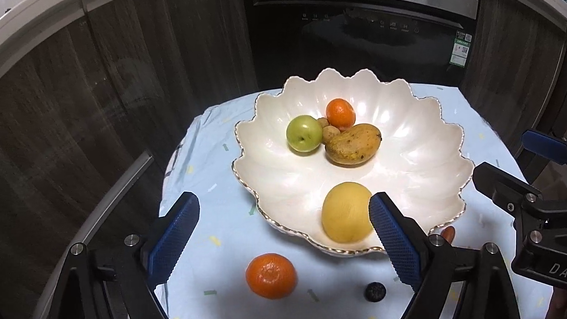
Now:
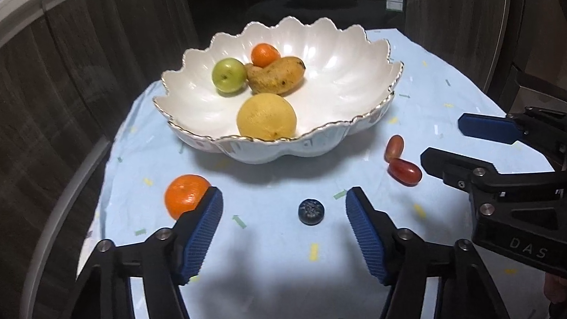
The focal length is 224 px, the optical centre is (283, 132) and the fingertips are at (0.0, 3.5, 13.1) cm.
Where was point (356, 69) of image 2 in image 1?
[427, 146]
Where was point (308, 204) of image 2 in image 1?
[375, 288]
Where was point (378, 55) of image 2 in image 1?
[450, 140]
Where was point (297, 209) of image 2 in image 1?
[364, 290]
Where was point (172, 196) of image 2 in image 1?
[256, 275]
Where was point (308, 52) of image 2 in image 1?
[382, 114]
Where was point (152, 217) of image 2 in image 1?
[223, 280]
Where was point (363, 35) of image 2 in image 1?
[439, 112]
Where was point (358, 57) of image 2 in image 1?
[431, 133]
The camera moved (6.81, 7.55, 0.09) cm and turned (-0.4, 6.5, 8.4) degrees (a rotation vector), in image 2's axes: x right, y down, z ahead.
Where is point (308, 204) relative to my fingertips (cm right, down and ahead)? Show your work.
In image 1: (375, 288)
Lens distortion: too large to triangulate
Estimated depth ≈ 16.9 cm
Right of the camera ≈ 2.0 cm
Down from the camera ≈ 5.6 cm
From the fingertips = (right, down, depth) - fingertips = (2.0, 5.6, 16.9) - (0.0, 3.5, 13.1) = (2.0, 2.1, 3.8) cm
Between the fingers? no
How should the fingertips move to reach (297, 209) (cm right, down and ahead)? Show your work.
In image 1: (364, 290)
Lens distortion: too large to triangulate
Estimated depth ≈ 17.8 cm
Right of the camera ≈ 1.2 cm
Down from the camera ≈ 6.3 cm
From the fingertips = (right, down, depth) - fingertips = (1.2, 6.3, 17.8) - (0.0, 3.5, 13.1) = (1.2, 2.8, 4.7) cm
Between the fingers? no
